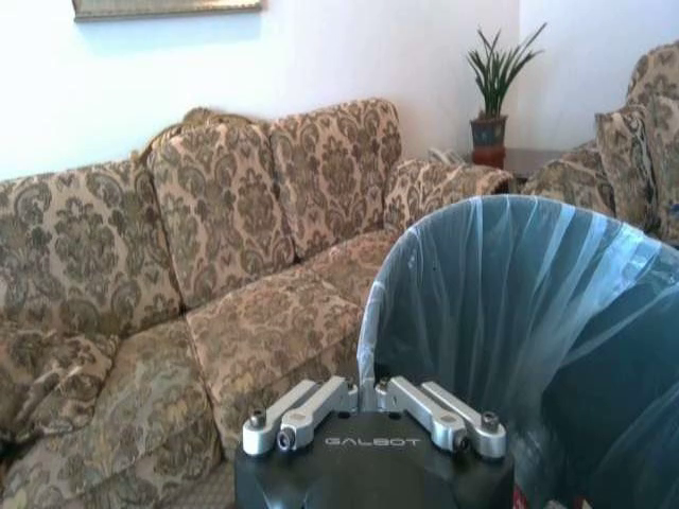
The distance from the camera to the spot at <194, 204> is 4.9 ft.
From where the picture was taken, the spot at <79, 191> is about 4.2 ft away.
In this image, the depth of the spot at <556, 83> is roughly 8.9 ft.
The spot at <425, 88> sits 8.0 ft from the camera.
The scene depth at the spot at <649, 143> is 4.3 ft.
